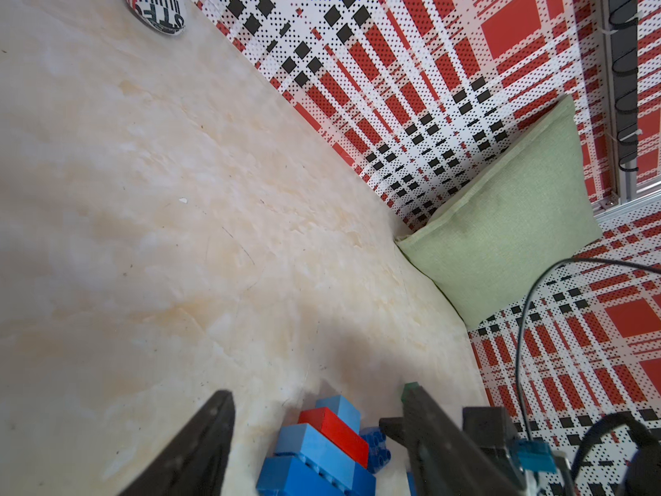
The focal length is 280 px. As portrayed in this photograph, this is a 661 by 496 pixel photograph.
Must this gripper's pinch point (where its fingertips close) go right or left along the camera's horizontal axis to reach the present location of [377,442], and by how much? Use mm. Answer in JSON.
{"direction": "right", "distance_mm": 52}

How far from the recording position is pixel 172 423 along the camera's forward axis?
6.89 inches

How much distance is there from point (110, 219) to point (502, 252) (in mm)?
673

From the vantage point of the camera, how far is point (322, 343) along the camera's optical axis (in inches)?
12.43

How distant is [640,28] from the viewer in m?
0.454

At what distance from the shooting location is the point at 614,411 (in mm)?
623

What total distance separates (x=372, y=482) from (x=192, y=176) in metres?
0.309

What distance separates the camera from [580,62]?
502 millimetres

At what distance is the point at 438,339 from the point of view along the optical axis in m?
0.602

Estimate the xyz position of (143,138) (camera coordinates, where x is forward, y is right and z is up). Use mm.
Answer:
(238, -166, 91)

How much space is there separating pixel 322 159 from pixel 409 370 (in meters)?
0.366

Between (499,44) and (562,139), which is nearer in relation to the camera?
(499,44)

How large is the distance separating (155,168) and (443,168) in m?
0.619

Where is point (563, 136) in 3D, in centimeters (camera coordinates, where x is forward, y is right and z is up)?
(54.0, 43.5, 19.6)

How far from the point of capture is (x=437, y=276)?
675 mm

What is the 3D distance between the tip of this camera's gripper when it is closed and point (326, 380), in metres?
0.220

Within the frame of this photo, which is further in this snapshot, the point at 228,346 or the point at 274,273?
the point at 274,273

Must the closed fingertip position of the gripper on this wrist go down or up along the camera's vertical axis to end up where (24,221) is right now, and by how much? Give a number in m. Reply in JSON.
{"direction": "up", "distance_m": 0.064}

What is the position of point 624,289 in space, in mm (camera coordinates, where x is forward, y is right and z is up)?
(690, 692, -92)

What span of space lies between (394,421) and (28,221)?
1.075 ft

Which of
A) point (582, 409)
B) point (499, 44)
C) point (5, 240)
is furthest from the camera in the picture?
point (582, 409)

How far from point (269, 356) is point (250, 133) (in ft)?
0.882

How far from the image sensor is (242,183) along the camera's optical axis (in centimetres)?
31.8

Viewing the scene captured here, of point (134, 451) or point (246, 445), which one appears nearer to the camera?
point (134, 451)

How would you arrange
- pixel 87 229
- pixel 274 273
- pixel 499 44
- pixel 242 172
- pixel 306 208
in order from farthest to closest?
1. pixel 499 44
2. pixel 306 208
3. pixel 242 172
4. pixel 274 273
5. pixel 87 229

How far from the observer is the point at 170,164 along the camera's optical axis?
25.0 cm

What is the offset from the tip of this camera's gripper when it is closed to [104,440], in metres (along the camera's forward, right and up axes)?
(0.052, -0.120, -0.049)
